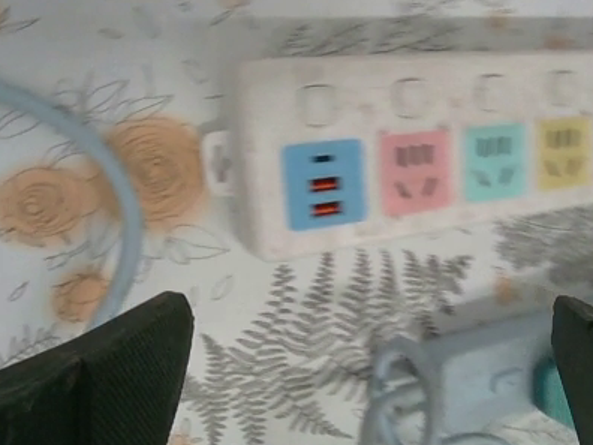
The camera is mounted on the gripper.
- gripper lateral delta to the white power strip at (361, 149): 4 millimetres to the left
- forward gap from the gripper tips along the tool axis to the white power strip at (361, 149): 99 millimetres
